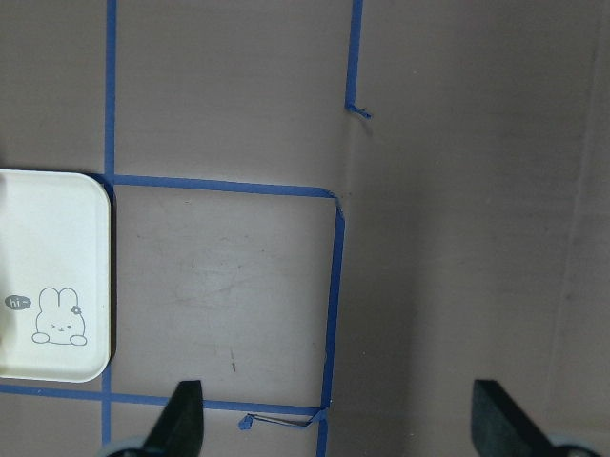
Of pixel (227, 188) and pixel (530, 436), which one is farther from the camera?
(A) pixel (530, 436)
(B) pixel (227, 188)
B
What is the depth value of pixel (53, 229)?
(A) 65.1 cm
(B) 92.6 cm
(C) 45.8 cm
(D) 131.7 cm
C
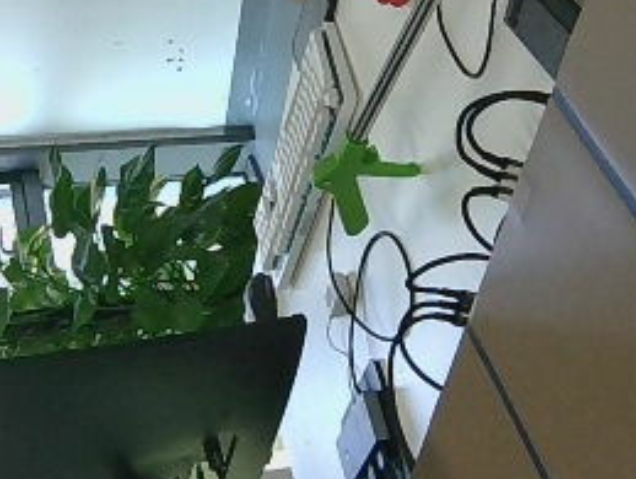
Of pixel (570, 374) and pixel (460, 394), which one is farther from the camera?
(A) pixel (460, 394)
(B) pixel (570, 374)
A
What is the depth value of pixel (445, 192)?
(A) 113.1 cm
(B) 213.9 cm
A
